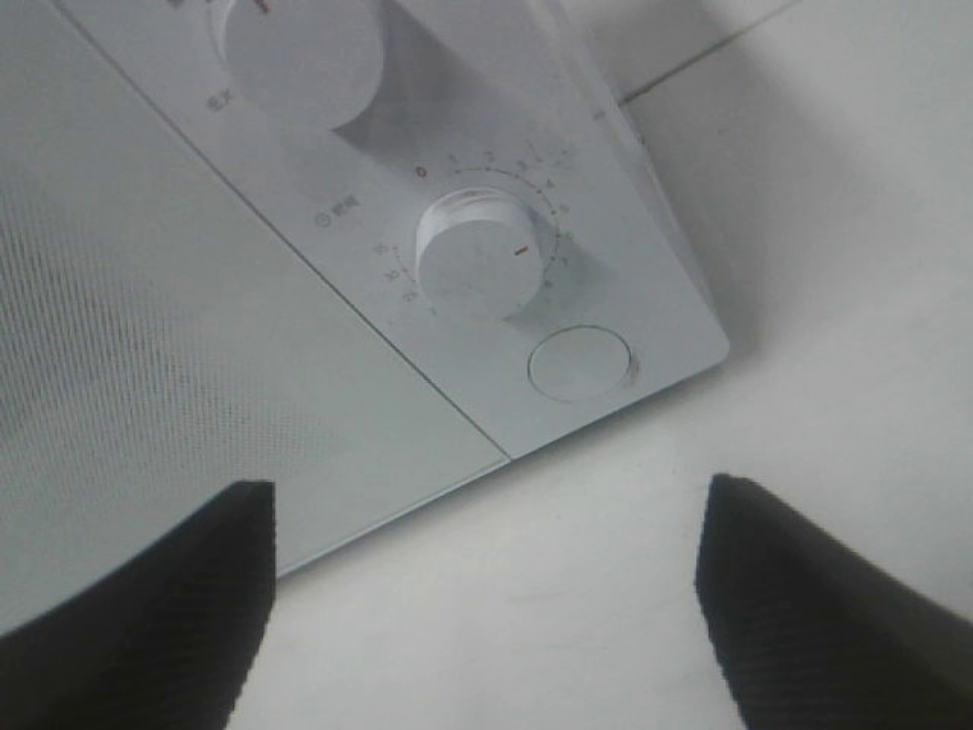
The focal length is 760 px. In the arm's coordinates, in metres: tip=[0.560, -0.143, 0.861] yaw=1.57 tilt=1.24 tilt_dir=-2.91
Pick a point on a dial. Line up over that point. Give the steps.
Dial: pixel (306, 60)
Going straight down, the gripper lands: below the picture
Offset right in the picture ≈ -0.018 m
Offset up in the picture ≈ 0.106 m
Picture right, in the arm's axes = (cos(yaw), sin(yaw)) = (cos(1.57), sin(1.57)) = (0.001, 1.000)
Picture up, in the arm's axes = (-sin(yaw), cos(yaw)) = (-1.000, 0.001)
Move = offset right × picture right + offset up × picture up = -0.018 × (0.001, 1.000) + 0.106 × (-1.000, 0.001) = (-0.106, -0.018) m
Goal = tip + move = (0.560, -0.143) + (-0.106, -0.018) = (0.454, -0.161) m
Distance to move = √((-0.106)² + (-0.018)²) = 0.108 m
Lined up before moving (within 0.02 m)? 0.108 ≥ 0.02, so no
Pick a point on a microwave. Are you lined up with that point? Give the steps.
Microwave: pixel (345, 251)
Going straight down, the gripper lands: below the picture
Offset right in the picture ≈ -0.053 m
Offset up in the picture ≈ 0.118 m
Picture right, in the arm's axes = (cos(yaw), sin(yaw)) = (cos(1.57), sin(1.57)) = (0.001, 1.000)
Picture up, in the arm's axes = (-sin(yaw), cos(yaw)) = (-1.000, 0.001)
Move = offset right × picture right + offset up × picture up = -0.053 × (0.001, 1.000) + 0.118 × (-1.000, 0.001) = (-0.118, -0.053) m
Goal = tip + move = (0.560, -0.143) + (-0.118, -0.053) = (0.442, -0.196) m
Distance to move = √((-0.118)² + (-0.053)²) = 0.129 m
Lined up (within 0.02 m)? 0.129 ≥ 0.02, so no
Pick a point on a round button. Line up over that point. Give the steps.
Round button: pixel (579, 364)
Going straight down, the gripper lands: below the picture
Offset right in the picture ≈ -0.016 m
Offset up in the picture ≈ 0.116 m
Picture right, in the arm's axes = (cos(yaw), sin(yaw)) = (cos(1.57), sin(1.57)) = (0.001, 1.000)
Picture up, in the arm's axes = (-sin(yaw), cos(yaw)) = (-1.000, 0.001)
Move = offset right × picture right + offset up × picture up = -0.016 × (0.001, 1.000) + 0.116 × (-1.000, 0.001) = (-0.116, -0.016) m
Goal = tip + move = (0.560, -0.143) + (-0.116, -0.016) = (0.444, -0.159) m
Distance to move = √((-0.116)² + (-0.016)²) = 0.117 m
Lined up before moving (within 0.02 m)? 0.117 ≥ 0.02, so no
